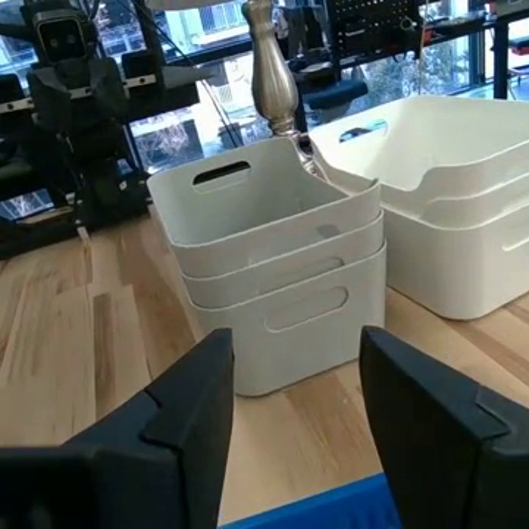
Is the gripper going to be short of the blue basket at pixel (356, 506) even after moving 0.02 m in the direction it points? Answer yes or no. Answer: yes
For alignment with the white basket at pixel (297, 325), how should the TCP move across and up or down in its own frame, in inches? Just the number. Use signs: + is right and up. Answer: (0.7, -3.5)
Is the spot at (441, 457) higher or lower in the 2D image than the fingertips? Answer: lower
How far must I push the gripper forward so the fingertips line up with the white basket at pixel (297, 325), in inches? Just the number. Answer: 7.2
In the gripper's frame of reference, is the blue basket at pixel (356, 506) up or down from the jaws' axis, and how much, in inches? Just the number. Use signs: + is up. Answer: -3.6
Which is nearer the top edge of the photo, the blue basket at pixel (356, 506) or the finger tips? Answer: the finger tips
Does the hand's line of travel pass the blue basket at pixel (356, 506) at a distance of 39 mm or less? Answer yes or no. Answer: no
